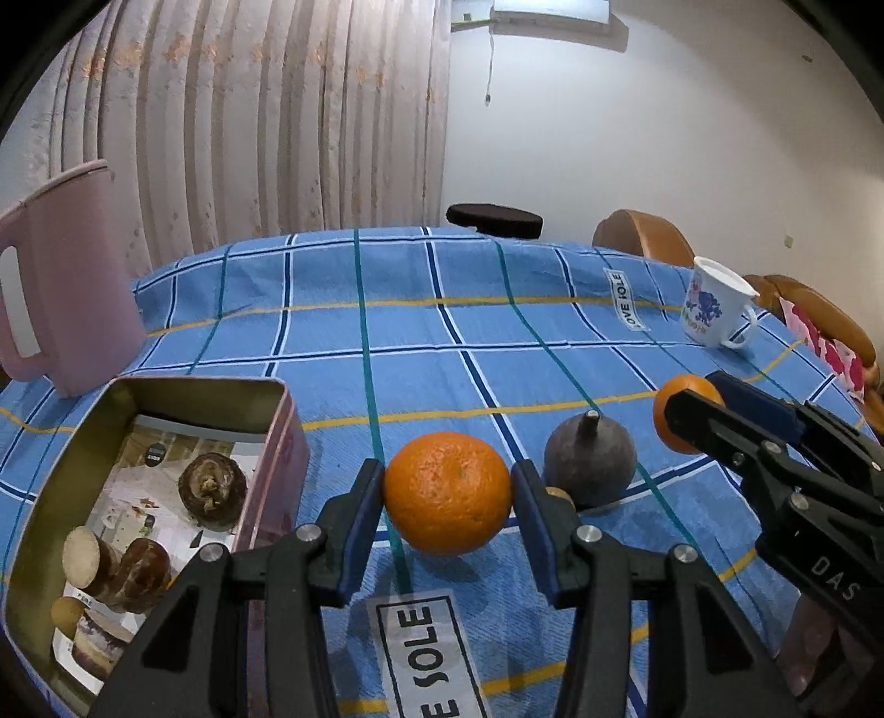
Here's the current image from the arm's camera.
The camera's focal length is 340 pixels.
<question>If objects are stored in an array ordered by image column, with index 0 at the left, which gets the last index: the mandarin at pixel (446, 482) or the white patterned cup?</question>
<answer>the white patterned cup</answer>
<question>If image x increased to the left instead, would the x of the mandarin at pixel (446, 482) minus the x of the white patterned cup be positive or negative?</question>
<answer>positive</answer>
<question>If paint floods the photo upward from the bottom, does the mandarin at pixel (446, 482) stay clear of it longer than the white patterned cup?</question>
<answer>no</answer>
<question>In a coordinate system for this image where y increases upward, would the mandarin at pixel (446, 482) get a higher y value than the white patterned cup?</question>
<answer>no</answer>
